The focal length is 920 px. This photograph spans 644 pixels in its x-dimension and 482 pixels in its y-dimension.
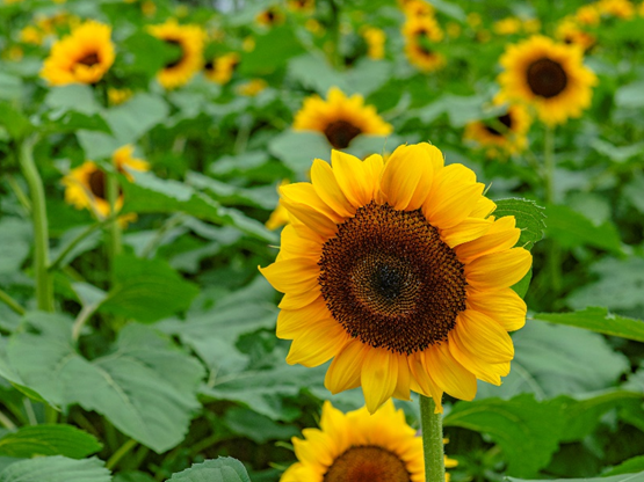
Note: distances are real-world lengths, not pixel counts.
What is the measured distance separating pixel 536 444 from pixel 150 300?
759 mm

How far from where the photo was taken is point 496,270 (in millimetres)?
908

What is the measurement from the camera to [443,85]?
3.88 meters

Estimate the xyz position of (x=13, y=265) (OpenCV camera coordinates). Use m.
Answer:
(-0.63, 0.05, 1.86)

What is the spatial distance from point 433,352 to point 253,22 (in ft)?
9.65

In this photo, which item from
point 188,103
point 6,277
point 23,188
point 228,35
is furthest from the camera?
point 228,35

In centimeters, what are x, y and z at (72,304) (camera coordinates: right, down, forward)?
(-65, 17, 239)

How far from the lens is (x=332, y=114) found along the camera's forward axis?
2.34 m

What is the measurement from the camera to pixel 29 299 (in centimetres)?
202

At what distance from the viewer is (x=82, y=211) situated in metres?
2.37

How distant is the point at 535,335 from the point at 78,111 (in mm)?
963

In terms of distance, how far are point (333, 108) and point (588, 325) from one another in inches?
49.2

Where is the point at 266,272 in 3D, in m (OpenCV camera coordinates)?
(-0.06, 0.03, 0.95)

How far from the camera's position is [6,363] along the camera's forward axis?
1.30m

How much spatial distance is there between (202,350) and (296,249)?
2.58 ft

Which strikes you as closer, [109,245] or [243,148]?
[109,245]

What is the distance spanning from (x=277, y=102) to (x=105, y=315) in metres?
0.88

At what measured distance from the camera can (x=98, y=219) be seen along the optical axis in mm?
2158

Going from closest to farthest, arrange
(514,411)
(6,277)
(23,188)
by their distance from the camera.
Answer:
1. (514,411)
2. (6,277)
3. (23,188)

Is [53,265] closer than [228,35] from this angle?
Yes

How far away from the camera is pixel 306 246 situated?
96 cm

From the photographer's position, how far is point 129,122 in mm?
1998

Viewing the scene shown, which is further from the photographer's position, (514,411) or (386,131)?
(386,131)
